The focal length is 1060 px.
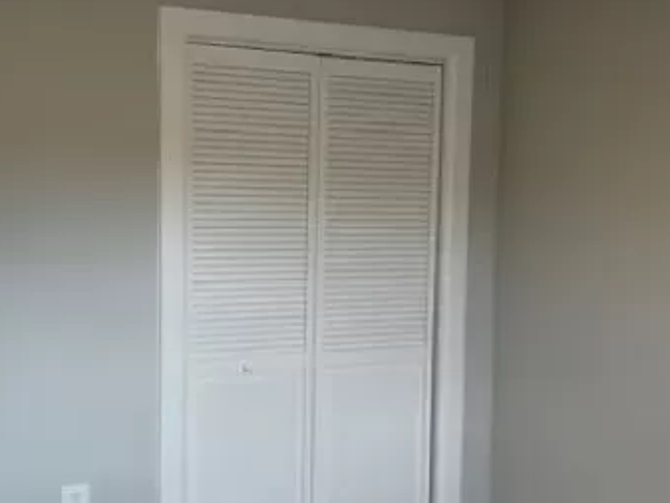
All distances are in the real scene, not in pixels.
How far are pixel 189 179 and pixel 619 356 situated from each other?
5.08 ft

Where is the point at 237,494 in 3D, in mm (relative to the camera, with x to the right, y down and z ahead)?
(-337, 838, 3621)

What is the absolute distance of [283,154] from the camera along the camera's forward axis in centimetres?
361

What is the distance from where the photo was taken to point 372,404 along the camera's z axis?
3.90 m

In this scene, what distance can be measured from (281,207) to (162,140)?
1.67ft

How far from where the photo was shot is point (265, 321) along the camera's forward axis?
11.9 feet

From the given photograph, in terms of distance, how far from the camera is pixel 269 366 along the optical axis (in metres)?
3.66

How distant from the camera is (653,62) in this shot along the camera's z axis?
3.48 metres

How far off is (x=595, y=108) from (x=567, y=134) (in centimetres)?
15

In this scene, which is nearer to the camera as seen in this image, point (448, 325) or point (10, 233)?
point (10, 233)

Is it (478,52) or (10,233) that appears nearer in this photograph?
(10,233)

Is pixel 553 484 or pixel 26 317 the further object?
pixel 553 484

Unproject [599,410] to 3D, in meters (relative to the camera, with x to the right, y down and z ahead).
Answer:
(0.90, 0.55, 3.68)

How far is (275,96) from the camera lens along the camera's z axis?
11.8 feet

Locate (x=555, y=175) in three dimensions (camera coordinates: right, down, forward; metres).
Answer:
(0.78, -0.27, 3.83)

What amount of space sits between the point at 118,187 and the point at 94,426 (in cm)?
75

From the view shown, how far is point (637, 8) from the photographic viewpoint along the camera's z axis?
353 cm

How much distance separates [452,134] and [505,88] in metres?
0.29

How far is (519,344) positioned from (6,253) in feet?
6.32

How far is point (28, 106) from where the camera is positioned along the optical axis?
3.10 meters

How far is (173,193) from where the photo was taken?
132 inches
